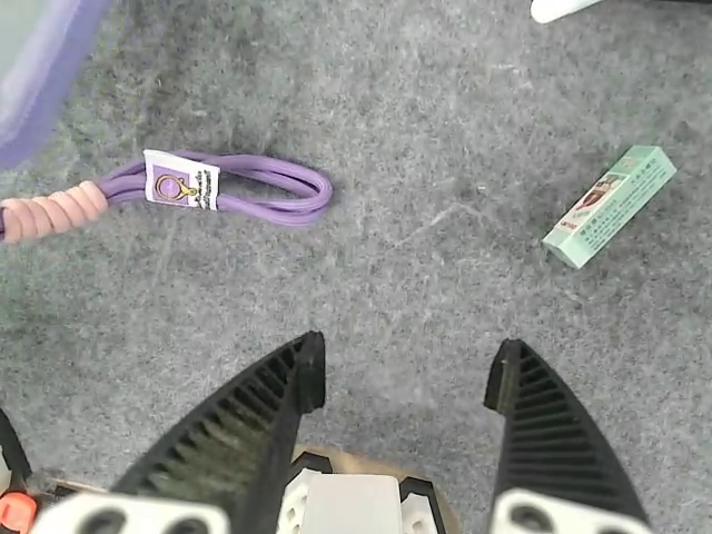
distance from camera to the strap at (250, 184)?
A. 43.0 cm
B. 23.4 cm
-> B
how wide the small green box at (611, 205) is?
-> 2.2 cm.
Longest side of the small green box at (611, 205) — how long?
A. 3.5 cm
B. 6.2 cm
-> B
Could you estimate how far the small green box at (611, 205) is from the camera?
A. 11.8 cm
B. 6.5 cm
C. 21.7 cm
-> C
